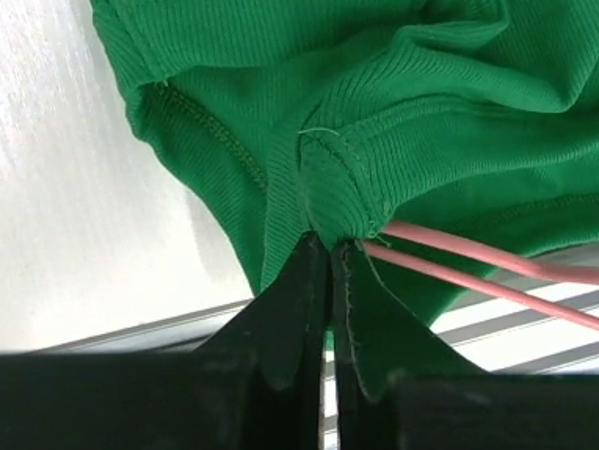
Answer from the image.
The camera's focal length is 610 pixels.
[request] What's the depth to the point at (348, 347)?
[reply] Around 8.1 centimetres
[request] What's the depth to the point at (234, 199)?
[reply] Around 20.0 centimetres
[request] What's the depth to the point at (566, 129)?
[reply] Around 19.4 centimetres
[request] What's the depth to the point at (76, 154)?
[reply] Around 19.9 centimetres
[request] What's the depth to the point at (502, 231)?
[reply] Around 22.9 centimetres
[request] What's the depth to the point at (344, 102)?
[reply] Around 15.3 centimetres
